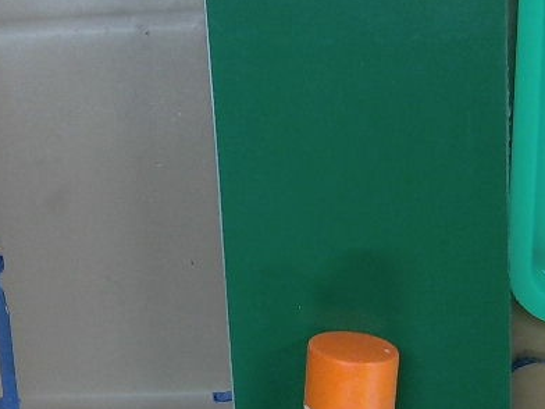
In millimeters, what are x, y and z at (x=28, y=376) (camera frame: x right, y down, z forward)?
(-163, 115, 427)

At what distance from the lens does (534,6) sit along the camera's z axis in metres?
0.359

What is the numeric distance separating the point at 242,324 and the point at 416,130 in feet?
0.447

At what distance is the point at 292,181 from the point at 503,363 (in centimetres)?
14.8

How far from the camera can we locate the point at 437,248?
0.336m

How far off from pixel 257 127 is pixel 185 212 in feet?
0.339

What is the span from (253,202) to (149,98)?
0.113 meters

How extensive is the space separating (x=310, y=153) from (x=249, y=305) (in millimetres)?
87

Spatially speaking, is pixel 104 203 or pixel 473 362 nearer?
pixel 473 362

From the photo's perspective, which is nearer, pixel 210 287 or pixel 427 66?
pixel 427 66

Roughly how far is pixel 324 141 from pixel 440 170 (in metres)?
0.061

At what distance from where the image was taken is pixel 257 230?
33.6 centimetres

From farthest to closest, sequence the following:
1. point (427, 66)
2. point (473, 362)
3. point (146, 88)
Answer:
point (146, 88)
point (473, 362)
point (427, 66)

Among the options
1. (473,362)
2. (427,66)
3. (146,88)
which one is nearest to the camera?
(427,66)

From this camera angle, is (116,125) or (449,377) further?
(116,125)

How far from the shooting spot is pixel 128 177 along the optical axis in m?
0.406

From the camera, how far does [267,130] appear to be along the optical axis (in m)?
0.328

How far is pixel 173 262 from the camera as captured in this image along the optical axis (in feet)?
1.354

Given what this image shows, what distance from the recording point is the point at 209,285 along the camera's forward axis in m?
0.414

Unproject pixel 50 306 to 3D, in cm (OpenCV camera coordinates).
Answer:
(-14.6, 6.7, 42.0)

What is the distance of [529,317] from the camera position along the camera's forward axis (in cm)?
41.2

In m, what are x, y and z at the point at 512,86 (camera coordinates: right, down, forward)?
(0.139, -0.068, 0.375)

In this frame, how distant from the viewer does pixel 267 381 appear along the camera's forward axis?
34.7 cm
